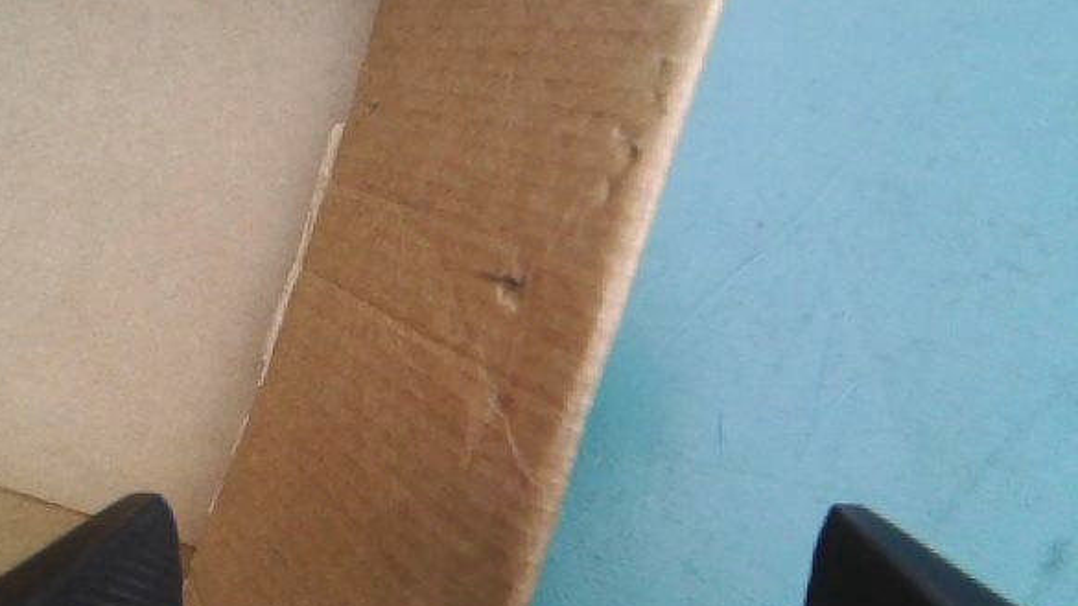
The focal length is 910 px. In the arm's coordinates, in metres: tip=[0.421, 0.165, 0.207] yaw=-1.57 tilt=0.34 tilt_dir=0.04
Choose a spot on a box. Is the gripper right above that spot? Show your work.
Box: pixel (102, 282)
Where the gripper would land: (496, 536)
Offset right in the image ≈ -0.102 m
Offset up in the image ≈ 0.038 m
Image right, in the arm's axes = (cos(yaw), sin(yaw)) = (cos(-1.57), sin(-1.57)) = (0.001, -1.000)
Image up, in the arm's axes = (-sin(yaw), cos(yaw)) = (1.000, 0.001)
Move = offset right * image right + offset up * image up = -0.102 * (0.001, -1.000) + 0.038 * (1.000, 0.001) = (0.038, 0.102) m
Target = tip + move = (0.421, 0.165) + (0.038, 0.102) = (0.459, 0.267) m
Distance to move = sqrt(0.038^2 + 0.102^2) = 0.109 m
Lined up (within 0.02 m)? 0.109 >= 0.02, so no
